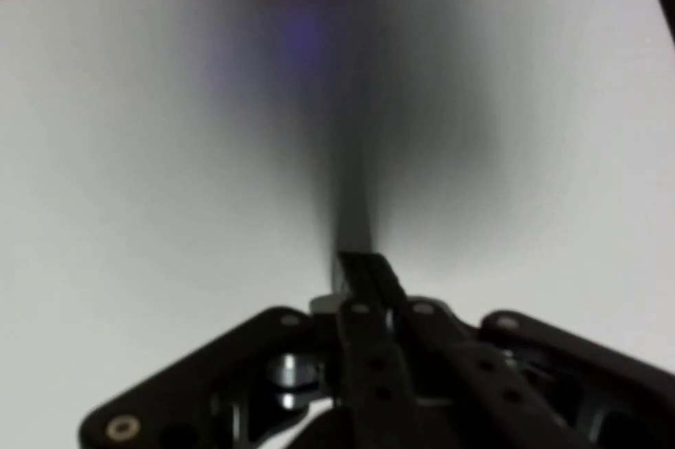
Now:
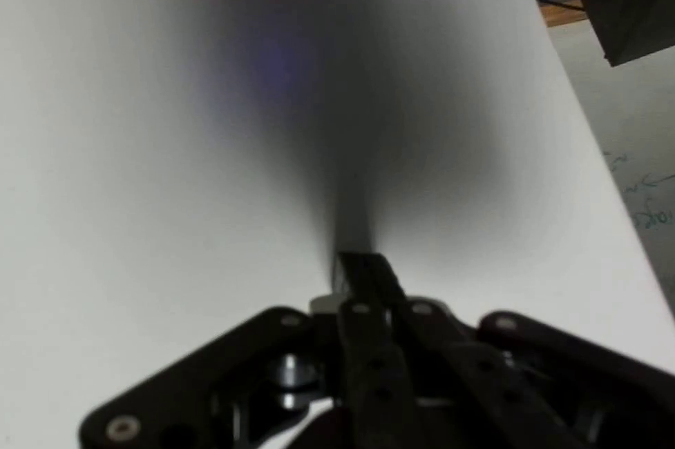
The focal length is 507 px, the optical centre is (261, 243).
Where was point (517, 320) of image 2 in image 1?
on the gripper
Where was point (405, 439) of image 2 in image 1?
on the gripper
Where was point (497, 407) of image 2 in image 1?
on the gripper
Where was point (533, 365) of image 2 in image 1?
on the gripper
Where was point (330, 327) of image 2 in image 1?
on the gripper
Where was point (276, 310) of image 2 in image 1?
on the gripper
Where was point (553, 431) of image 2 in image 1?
on the gripper
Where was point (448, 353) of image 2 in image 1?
on the gripper
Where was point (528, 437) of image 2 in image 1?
on the gripper
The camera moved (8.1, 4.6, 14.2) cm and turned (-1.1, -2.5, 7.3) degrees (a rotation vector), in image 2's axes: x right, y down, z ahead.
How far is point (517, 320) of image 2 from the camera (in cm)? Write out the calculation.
In image 1: it moves with the camera, so can't triangulate
Depth ≈ 12.3 cm
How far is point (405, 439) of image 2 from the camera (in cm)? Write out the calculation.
In image 1: it moves with the camera, so can't triangulate
Depth ≈ 7.3 cm
